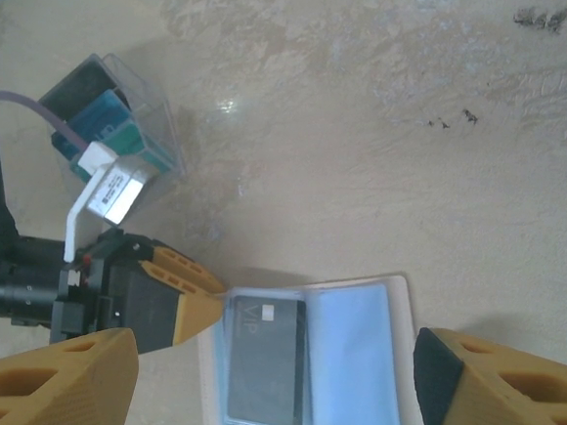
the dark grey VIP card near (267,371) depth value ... 28 centimetres
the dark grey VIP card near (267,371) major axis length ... 9 centimetres
